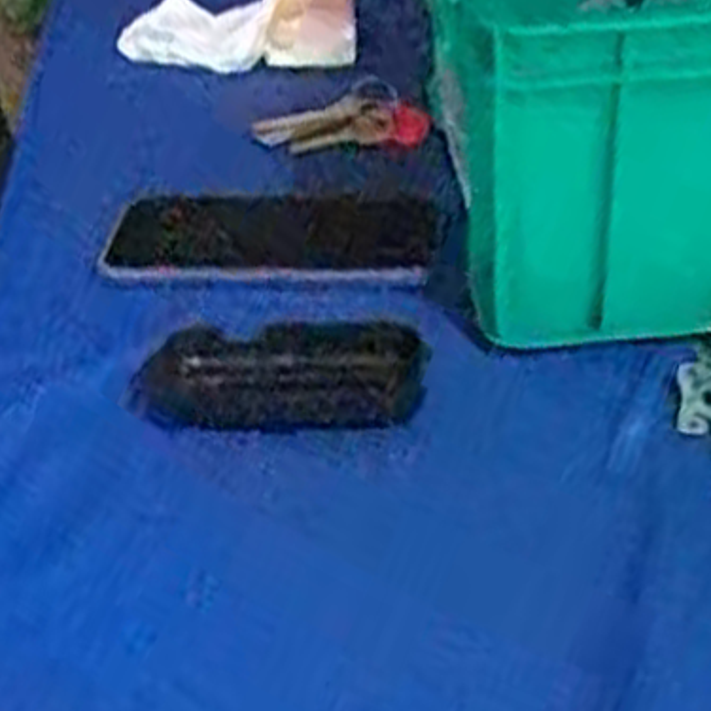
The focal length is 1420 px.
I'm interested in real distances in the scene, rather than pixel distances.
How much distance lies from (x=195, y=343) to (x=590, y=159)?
0.190 m

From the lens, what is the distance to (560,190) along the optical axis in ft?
2.004

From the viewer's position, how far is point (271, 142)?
0.840 meters

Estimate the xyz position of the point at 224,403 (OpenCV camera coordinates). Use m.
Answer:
(-0.058, 0.021, 0.627)

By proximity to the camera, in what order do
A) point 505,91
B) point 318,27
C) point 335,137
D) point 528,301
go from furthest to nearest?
1. point 318,27
2. point 335,137
3. point 528,301
4. point 505,91

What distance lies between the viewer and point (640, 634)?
591 millimetres

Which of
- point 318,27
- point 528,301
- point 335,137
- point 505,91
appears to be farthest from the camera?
point 318,27

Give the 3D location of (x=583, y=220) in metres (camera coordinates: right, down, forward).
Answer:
(0.096, -0.056, 0.619)

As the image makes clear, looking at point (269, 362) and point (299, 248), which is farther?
point (299, 248)

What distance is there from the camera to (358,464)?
2.021 feet

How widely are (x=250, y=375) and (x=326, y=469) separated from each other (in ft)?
0.177

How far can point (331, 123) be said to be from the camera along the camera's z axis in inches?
31.91

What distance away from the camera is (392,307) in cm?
64.5

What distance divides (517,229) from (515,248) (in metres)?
0.013

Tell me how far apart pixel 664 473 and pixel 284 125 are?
343 mm

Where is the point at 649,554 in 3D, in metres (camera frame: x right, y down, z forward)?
(0.122, 0.083, 0.593)

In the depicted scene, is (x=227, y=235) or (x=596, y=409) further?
(x=227, y=235)

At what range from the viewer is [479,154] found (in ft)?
2.067

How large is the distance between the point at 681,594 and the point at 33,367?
323mm

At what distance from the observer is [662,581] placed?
59.0 centimetres

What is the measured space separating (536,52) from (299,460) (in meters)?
0.190

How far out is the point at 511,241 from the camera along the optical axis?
2.132ft
